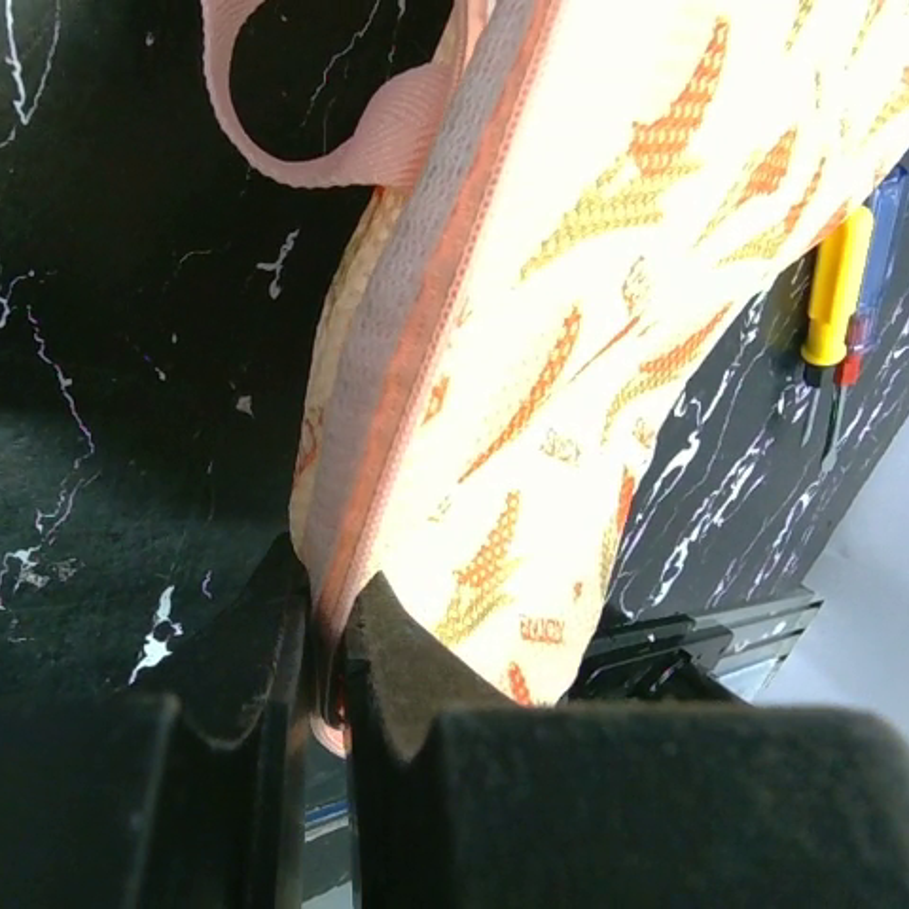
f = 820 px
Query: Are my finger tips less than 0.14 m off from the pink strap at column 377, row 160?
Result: Yes
